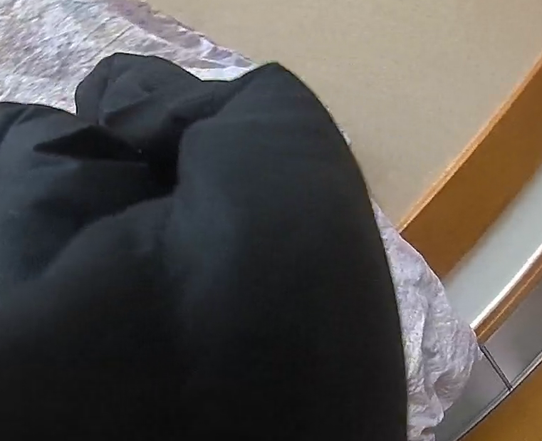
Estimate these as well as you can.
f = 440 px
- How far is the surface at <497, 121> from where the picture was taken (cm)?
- The camera is 72.2 centimetres from the surface at <497, 121>.
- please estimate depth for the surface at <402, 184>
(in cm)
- About 72.8 centimetres from the camera.
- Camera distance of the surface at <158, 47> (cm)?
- Maybe 45.6 centimetres.
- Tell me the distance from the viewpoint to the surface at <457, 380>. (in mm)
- It's 768 millimetres away.
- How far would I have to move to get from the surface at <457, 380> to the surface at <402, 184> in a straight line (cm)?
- roughly 39.3 centimetres
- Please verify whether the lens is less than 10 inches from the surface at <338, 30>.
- Nope
